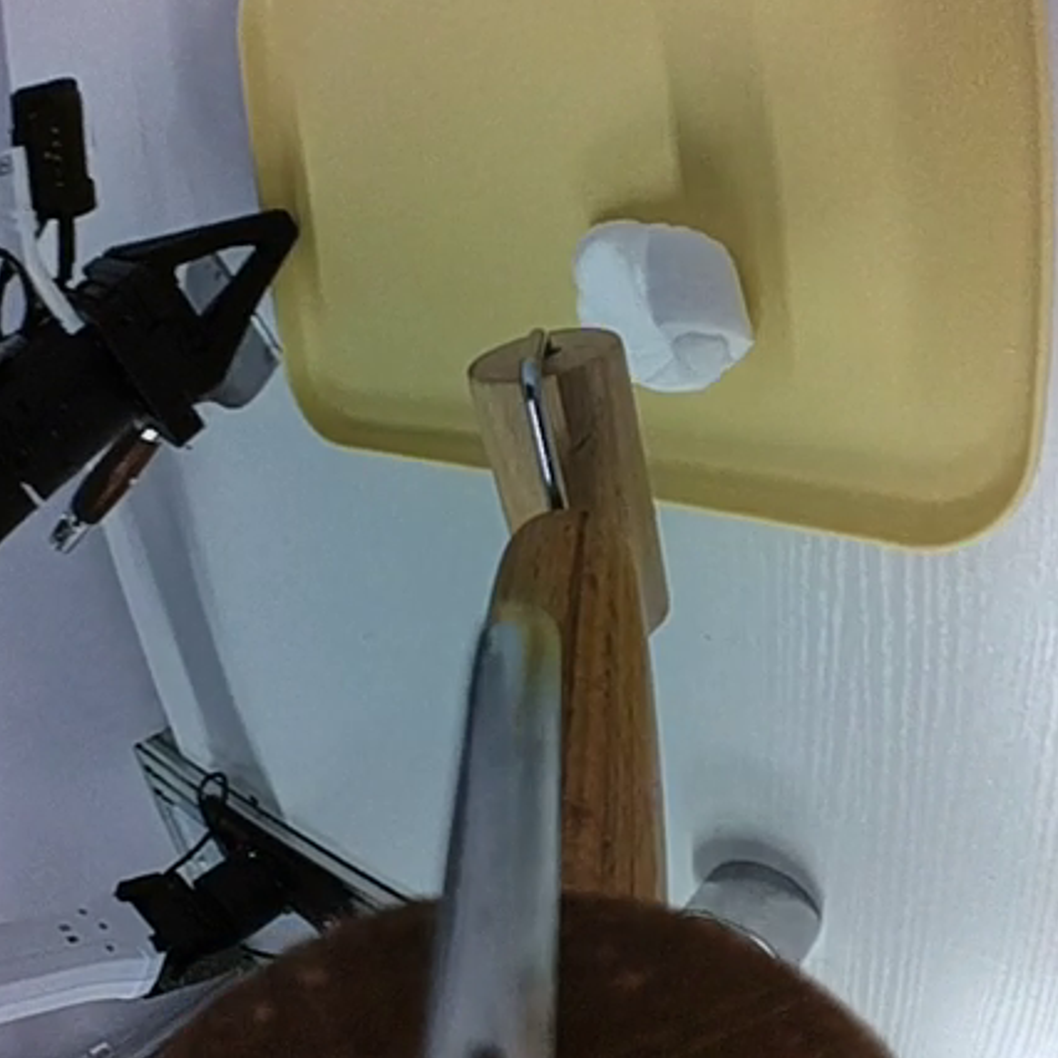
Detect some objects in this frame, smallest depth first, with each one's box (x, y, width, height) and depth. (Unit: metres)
- white cloth roll: [574, 221, 179, 171], 0.229 m
- silver metal cylinder: [683, 859, 139, 107], 0.306 m

